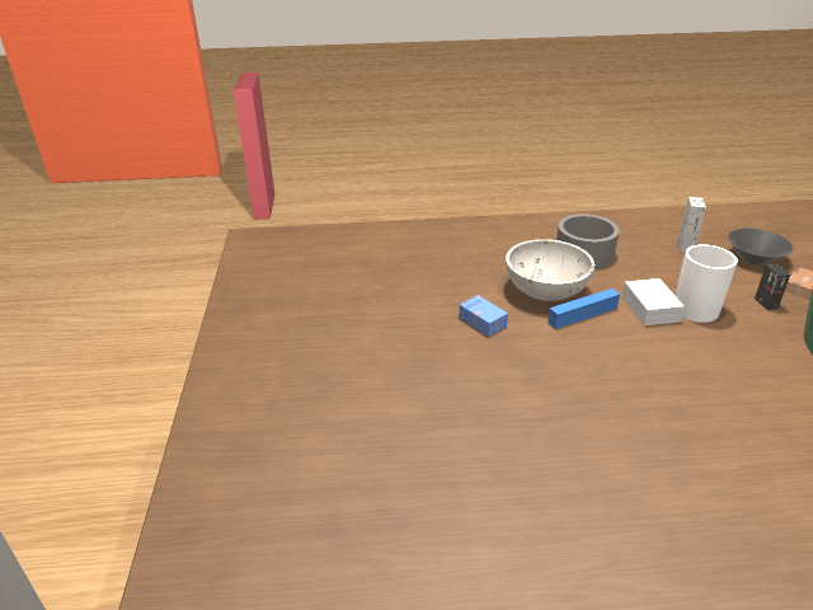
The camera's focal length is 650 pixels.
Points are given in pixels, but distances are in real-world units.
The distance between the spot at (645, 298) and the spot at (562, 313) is 12 centimetres.
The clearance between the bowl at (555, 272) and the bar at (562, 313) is 1 centimetre.
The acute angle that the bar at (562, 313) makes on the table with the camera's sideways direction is 26 deg.
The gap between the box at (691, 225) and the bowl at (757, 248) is 4 centimetres.
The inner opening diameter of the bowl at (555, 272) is 11 centimetres.
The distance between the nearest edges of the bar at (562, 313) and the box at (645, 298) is 2 centimetres.
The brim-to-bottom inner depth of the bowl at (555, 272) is 5 centimetres.
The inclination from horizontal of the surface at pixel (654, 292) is 0 deg.
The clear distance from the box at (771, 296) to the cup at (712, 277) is 6 centimetres.
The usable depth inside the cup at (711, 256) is 8 centimetres.
